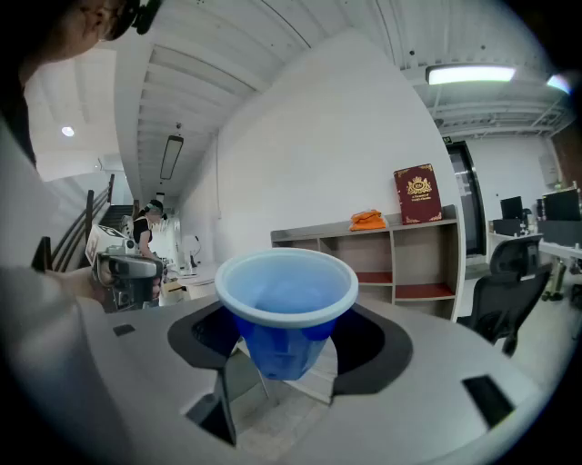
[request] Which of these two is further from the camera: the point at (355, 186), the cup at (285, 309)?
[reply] the point at (355, 186)
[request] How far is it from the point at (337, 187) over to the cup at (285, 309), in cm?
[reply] 70.4 centimeters
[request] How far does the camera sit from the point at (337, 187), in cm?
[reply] 68.9 centimeters
